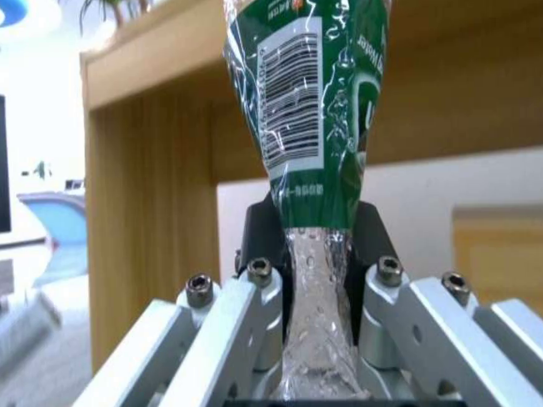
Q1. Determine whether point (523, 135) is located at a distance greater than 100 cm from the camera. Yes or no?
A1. no

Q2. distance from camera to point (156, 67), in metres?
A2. About 0.518 m.

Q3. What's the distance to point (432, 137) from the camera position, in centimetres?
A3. It's about 56.3 cm away.

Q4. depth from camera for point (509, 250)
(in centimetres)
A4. Maybe 28.4 cm.

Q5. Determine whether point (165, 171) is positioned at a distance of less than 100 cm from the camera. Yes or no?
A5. yes

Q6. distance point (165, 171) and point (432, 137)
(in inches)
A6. ~23.8 in

